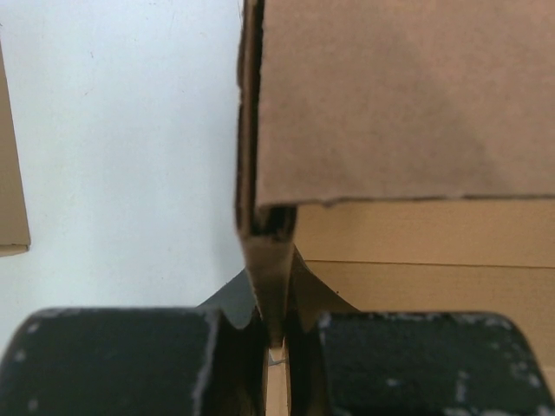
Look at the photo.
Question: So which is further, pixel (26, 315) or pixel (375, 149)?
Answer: pixel (26, 315)

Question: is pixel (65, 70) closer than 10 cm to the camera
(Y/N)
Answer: N.

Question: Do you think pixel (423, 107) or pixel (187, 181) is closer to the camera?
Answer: pixel (423, 107)

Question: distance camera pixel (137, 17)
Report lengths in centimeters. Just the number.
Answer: 23.7

